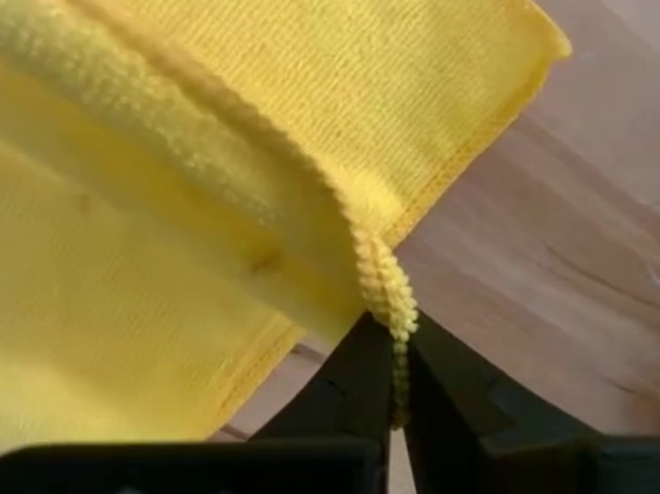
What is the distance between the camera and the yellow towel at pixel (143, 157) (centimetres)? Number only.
14.1
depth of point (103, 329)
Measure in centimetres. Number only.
16.1
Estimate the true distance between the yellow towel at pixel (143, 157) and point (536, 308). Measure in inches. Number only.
5.3
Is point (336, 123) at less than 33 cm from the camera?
Yes
